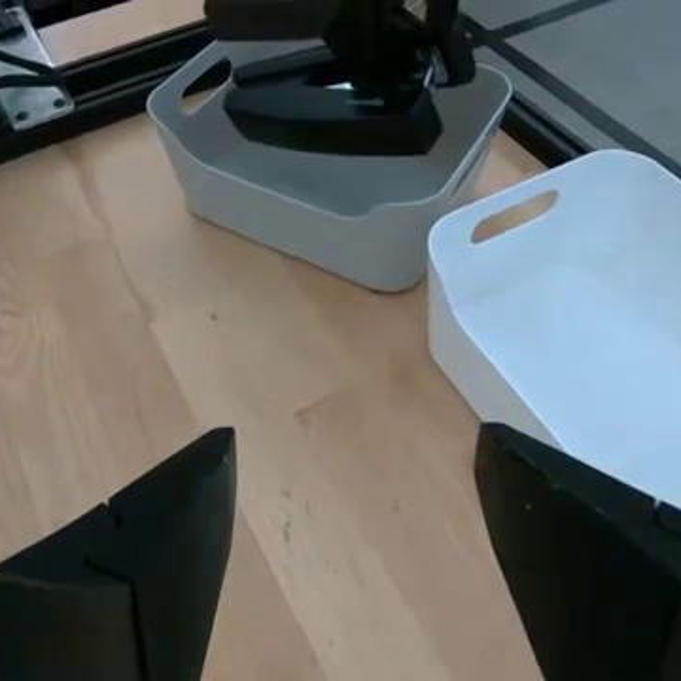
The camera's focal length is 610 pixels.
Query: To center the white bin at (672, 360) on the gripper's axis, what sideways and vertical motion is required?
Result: right: 0.200 m / down: 0.073 m
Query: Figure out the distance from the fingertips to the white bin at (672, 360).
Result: 0.304 m
